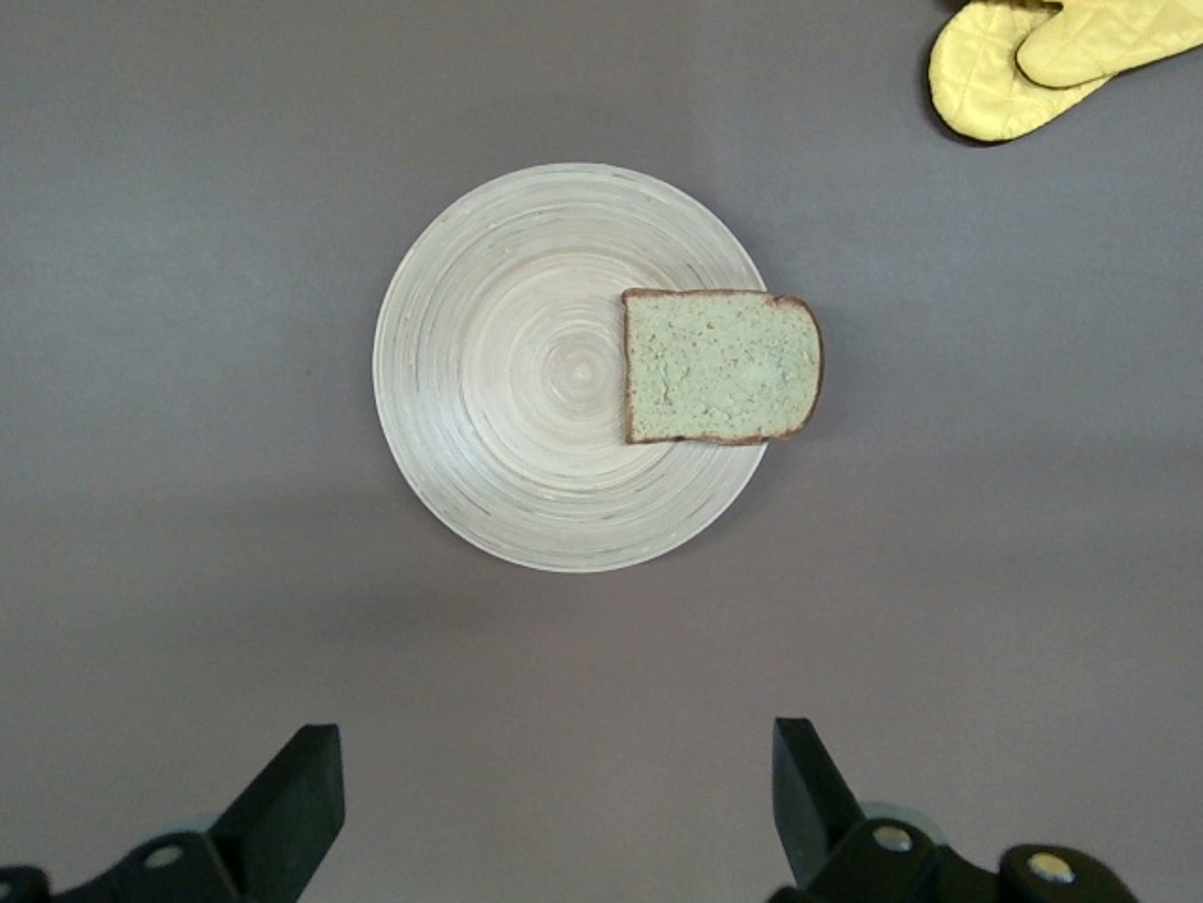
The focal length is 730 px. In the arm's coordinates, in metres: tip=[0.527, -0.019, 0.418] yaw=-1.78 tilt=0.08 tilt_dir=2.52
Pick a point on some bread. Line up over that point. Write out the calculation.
Bread: pixel (724, 365)
Going straight down, the gripper lands at: (612, 452)
Offset right in the picture ≈ 0.083 m
Offset up in the picture ≈ 0.068 m
Picture right, in the arm's axes = (cos(yaw), sin(yaw)) = (cos(-1.78), sin(-1.78)) = (-0.208, -0.978)
Picture up, in the arm's axes = (-sin(yaw), cos(yaw)) = (0.978, -0.208)
Move = offset right × picture right + offset up × picture up = 0.083 × (-0.208, -0.978) + 0.068 × (0.978, -0.208) = (0.049, -0.095) m
Target = tip + move = (0.527, -0.019) + (0.049, -0.095) = (0.576, -0.114) m
Distance to move = √(0.049² + (-0.095)²) = 0.107 m
Lined up before moving (within 0.02 m)? 0.107 ≥ 0.02, so no
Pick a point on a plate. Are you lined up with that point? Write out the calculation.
Plate: pixel (499, 328)
Going straight down, the gripper lands at: (612, 452)
Offset right in the picture ≈ -0.085 m
Offset up in the picture ≈ 0.097 m
Picture right, in the arm's axes = (cos(yaw), sin(yaw)) = (cos(-1.78), sin(-1.78)) = (-0.208, -0.978)
Picture up, in the arm's axes = (-sin(yaw), cos(yaw)) = (0.978, -0.208)
Move = offset right × picture right + offset up × picture up = -0.085 × (-0.208, -0.978) + 0.097 × (0.978, -0.208) = (0.113, 0.063) m
Target = tip + move = (0.527, -0.019) + (0.113, 0.063) = (0.640, 0.044) m
Distance to move = √(0.113² + 0.063²) = 0.129 m
Lined up (within 0.02 m)? 0.129 ≥ 0.02, so no
